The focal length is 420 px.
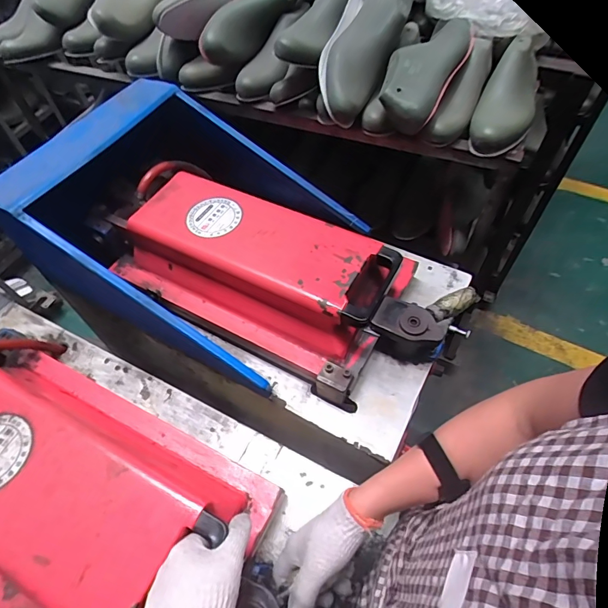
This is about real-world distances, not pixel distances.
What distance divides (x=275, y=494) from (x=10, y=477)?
1.051 ft

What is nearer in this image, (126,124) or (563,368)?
(126,124)

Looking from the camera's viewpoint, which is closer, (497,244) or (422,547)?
(422,547)

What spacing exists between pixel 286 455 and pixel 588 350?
62.48 inches

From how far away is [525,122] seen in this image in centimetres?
71.1

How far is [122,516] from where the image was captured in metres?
0.47

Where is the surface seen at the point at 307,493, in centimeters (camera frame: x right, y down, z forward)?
(0.5, 26.9, 59.5)

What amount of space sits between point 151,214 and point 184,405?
0.34 meters

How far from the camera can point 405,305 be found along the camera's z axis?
0.69m

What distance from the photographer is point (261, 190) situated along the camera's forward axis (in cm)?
96.1

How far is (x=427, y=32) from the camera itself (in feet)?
2.96

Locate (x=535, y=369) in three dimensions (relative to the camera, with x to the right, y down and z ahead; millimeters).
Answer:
(947, 267, 1716)

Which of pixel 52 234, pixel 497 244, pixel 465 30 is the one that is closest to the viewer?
pixel 52 234

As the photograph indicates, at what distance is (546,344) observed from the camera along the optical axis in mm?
1677

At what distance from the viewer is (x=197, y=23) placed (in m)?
0.80

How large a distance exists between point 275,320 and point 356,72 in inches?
18.11

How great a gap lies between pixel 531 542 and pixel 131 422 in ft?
1.76

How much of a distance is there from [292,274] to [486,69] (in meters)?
0.54

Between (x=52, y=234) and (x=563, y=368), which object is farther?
(x=563, y=368)

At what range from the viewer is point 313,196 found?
0.87 metres

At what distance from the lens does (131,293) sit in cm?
64.8

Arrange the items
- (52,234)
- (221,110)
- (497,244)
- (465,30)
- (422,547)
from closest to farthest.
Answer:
(422,547), (52,234), (465,30), (221,110), (497,244)

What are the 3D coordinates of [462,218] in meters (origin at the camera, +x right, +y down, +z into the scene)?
(0.354, -0.191, 0.941)
